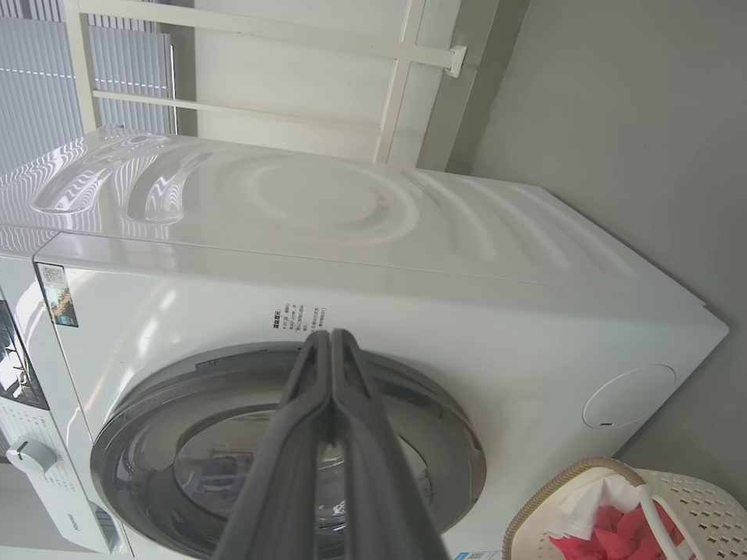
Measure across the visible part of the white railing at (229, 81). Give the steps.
Actual size ≈ 93.9 cm
Edges: (75, 81), (406, 81)
Size in pixels = 406 − 75 = 331 px
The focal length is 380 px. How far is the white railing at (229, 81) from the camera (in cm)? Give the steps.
Depth = focal length × actual size ÷ size in pixels = 380 × 93.9 ÷ 331 = 107.8 cm
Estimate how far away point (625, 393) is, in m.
0.443
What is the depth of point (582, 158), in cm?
68.3
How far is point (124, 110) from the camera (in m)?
1.192
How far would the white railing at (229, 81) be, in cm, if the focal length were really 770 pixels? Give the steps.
Depth = focal length × actual size ÷ size in pixels = 770 × 93.9 ÷ 331 = 218.4 cm
